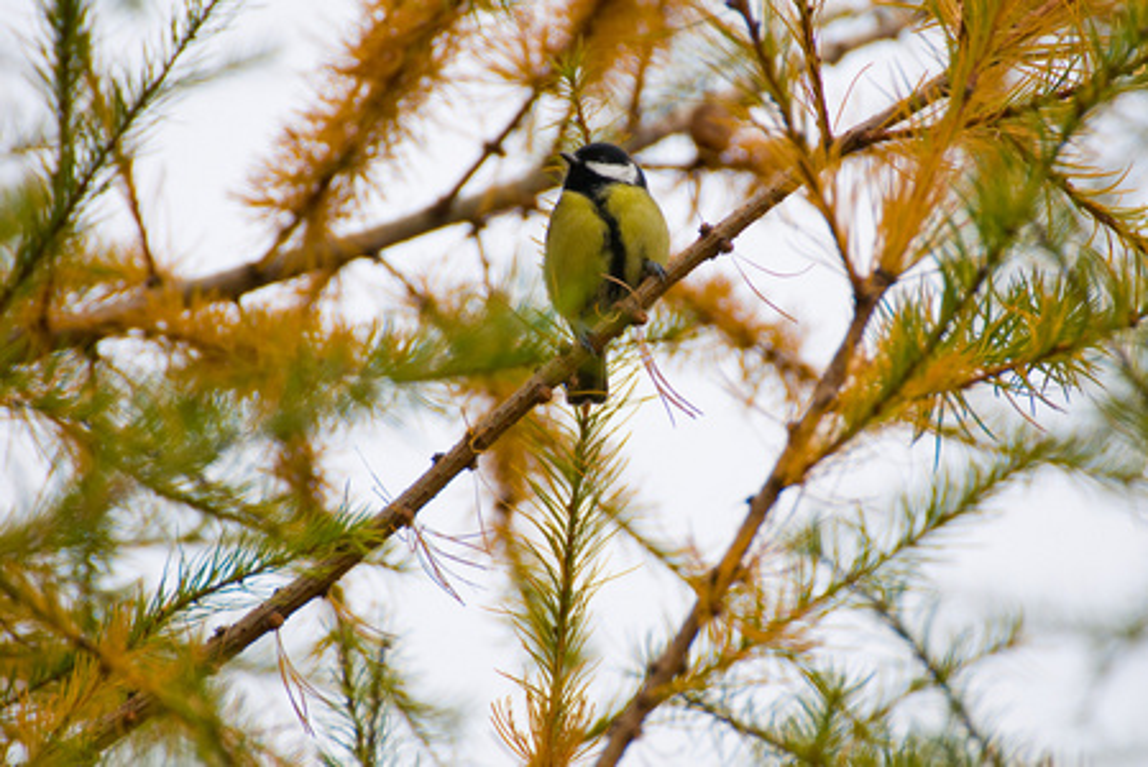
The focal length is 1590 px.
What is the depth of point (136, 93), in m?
0.572
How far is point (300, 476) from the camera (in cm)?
72.7
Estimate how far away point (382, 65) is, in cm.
72.5
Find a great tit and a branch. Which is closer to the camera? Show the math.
Great tit: at (599, 249), depth ≈ 85.7 cm
Branch: at (325, 251), depth ≈ 76.2 cm
Comparison: 76.2 < 85.7
Answer: branch
